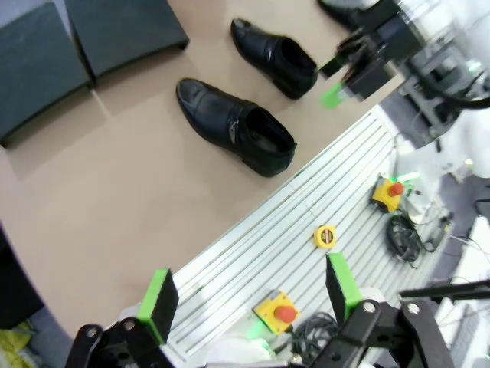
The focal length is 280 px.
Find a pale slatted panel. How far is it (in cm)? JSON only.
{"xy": [268, 245], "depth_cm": 67.0}
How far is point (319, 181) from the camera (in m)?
0.766
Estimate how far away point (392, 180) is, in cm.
85.4
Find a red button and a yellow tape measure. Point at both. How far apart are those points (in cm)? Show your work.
Red button: pixel (277, 310), depth ≈ 56.0 cm
Yellow tape measure: pixel (325, 237), depth ≈ 70.6 cm
Offset in the image plane ≈ 19.6 cm
Depth offset = 70.6 - 56.0 = 14.6 cm
Straight-line distance = √(offset in the image plane² + depth offset²) = √(19.6² + 14.6²) = 24.4 cm
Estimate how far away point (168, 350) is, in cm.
53.0
